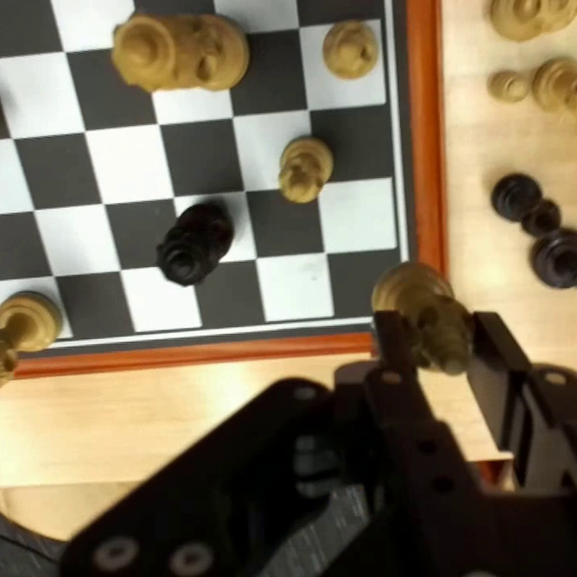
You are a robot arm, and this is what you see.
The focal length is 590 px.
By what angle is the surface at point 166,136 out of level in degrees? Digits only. 1
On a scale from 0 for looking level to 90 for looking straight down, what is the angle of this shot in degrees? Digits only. 67
